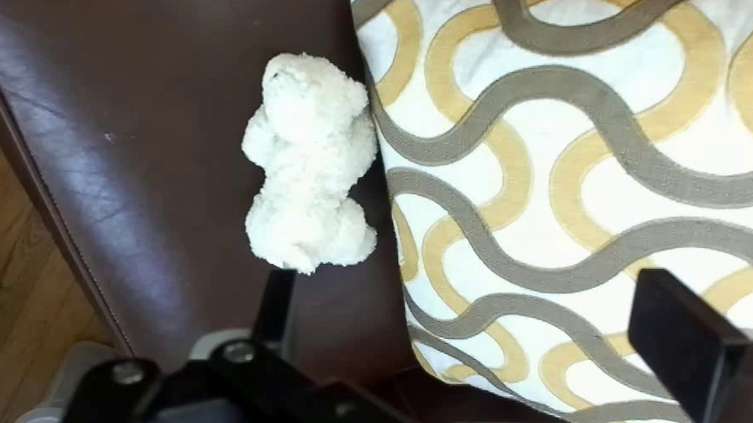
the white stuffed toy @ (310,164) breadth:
9.3 cm
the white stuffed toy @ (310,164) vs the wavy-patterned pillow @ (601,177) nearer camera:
the wavy-patterned pillow
